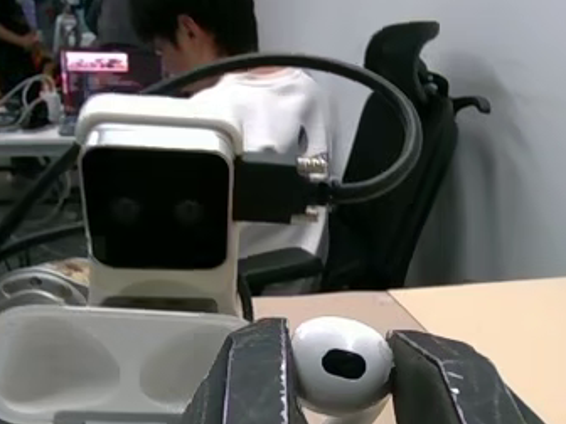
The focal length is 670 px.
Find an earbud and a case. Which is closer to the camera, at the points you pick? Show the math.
Earbud: pixel (341, 355), depth ≈ 9.8 cm
Case: pixel (90, 386), depth ≈ 15.1 cm
Compare the depths: 9.8 < 15.1
Answer: earbud
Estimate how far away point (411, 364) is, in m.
0.089
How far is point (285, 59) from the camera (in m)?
0.255
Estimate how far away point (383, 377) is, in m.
0.097
